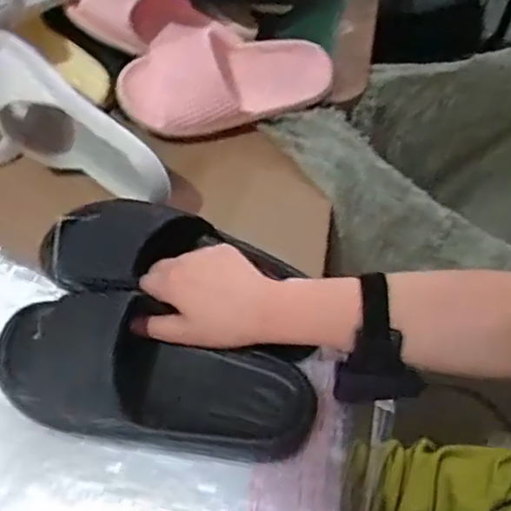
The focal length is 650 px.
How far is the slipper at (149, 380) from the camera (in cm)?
52.2
